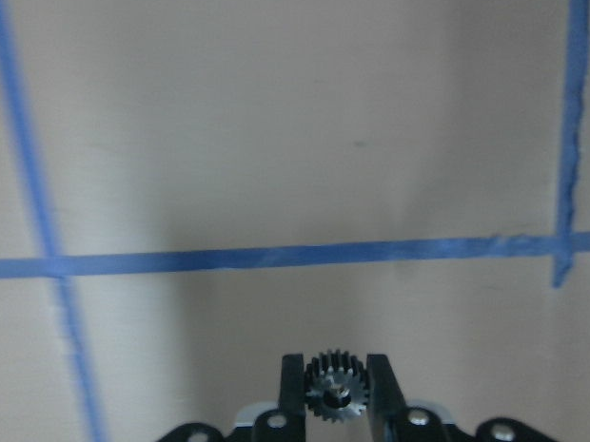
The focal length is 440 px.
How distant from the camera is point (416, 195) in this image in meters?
0.226

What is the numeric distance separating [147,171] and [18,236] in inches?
3.14

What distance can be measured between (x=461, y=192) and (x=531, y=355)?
10.6 centimetres

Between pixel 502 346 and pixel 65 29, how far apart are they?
28.1 cm

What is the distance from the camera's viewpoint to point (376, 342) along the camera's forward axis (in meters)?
0.248

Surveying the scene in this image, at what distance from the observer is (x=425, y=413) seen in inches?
4.47

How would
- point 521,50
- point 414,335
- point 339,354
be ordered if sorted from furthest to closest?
point 414,335 > point 521,50 > point 339,354

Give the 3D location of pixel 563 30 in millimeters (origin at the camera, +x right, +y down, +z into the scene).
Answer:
(128, -91, 206)

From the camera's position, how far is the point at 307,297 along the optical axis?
0.794 feet

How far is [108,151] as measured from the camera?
8.84 inches

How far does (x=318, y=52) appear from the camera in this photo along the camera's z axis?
0.211m

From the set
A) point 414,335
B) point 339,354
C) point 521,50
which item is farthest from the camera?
point 414,335

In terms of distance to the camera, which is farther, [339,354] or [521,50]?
[521,50]

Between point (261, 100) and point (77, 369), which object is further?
point (77, 369)

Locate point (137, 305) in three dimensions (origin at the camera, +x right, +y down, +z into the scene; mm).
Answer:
(-87, 47, 245)

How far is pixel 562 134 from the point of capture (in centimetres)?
21.8

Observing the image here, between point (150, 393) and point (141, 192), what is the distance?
0.120 metres

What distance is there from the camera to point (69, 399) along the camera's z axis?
0.857 ft

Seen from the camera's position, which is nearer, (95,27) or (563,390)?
(95,27)

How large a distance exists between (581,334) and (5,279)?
1.055 feet

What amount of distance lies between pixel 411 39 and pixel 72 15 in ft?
0.529

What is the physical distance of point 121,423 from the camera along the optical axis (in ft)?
0.868

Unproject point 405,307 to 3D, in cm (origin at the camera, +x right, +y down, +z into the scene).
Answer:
(6.1, 4.8, 24.2)
